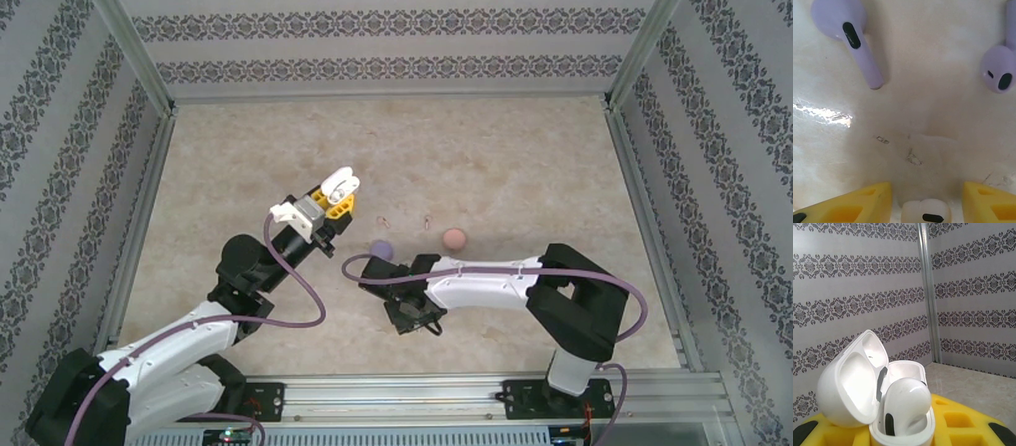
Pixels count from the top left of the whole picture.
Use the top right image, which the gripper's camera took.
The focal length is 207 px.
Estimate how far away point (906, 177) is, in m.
0.09
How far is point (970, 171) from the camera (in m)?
0.09
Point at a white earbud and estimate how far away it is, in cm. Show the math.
Location: (927, 216)
Edge pixels: (901, 218), (951, 218)
Size in the image = 951 − 901 = 50 px
Actual size ≈ 2.1 cm
Depth = focal length × actual size ÷ size in the image = 207 × 2.1 ÷ 50 = 8.7 cm
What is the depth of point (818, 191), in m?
0.09
